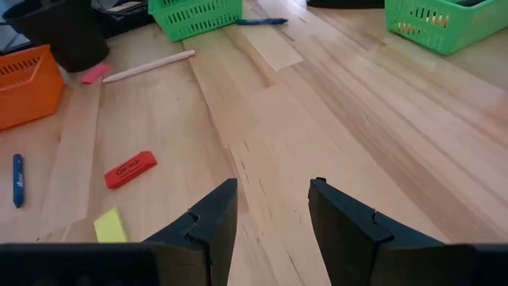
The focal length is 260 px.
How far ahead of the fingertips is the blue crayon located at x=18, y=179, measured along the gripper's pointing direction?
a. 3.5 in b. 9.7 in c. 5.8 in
c. 5.8 in
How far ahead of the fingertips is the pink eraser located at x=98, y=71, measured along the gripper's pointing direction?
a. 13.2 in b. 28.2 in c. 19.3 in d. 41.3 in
a. 13.2 in
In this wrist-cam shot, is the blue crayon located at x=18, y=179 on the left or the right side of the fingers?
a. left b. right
a. left
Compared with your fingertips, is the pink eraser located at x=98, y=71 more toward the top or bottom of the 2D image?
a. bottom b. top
b. top
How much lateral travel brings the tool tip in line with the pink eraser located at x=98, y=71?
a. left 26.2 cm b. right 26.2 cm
a. left 26.2 cm
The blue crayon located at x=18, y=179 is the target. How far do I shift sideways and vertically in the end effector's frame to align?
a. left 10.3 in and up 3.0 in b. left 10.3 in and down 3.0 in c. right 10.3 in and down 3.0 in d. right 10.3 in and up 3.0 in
b. left 10.3 in and down 3.0 in
